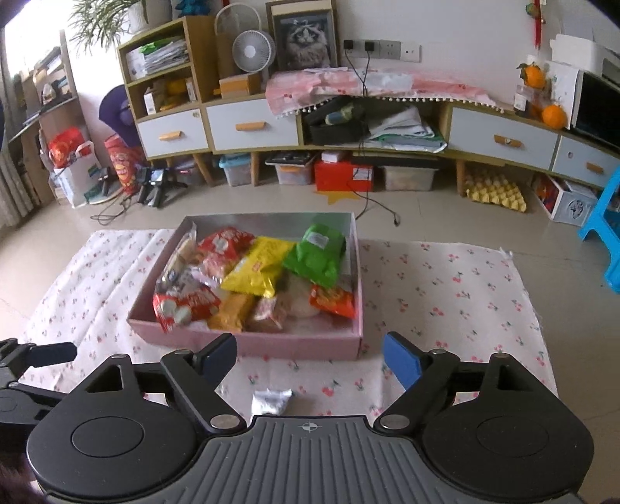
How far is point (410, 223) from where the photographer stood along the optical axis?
955 millimetres

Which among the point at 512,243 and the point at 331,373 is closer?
the point at 331,373

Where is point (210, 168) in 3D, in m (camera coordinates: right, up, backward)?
(-0.471, 0.465, -1.250)

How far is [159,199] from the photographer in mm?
1186

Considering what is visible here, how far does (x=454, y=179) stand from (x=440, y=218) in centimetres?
32.7

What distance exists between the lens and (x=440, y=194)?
1069 mm

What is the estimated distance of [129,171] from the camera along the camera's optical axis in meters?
1.259

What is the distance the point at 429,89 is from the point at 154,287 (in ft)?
3.259

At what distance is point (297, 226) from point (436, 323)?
22.2 centimetres

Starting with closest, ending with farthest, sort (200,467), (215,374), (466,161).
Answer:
(200,467) → (215,374) → (466,161)

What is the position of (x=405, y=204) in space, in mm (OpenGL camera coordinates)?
(354, 236, -1034)

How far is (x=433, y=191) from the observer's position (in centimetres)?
108.8

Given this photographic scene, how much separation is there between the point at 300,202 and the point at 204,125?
1.692ft

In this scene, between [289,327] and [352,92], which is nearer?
[289,327]

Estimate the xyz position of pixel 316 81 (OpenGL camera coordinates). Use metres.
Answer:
(0.019, 0.653, -0.869)

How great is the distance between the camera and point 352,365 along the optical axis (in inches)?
10.81

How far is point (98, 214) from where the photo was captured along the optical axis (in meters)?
1.270

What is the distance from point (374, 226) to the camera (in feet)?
3.143

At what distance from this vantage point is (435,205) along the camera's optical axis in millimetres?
1021

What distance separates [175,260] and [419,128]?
0.939 metres

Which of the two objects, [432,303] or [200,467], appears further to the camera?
[432,303]

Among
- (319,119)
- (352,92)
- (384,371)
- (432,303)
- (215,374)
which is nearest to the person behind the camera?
(215,374)

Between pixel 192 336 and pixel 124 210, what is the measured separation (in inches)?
51.72
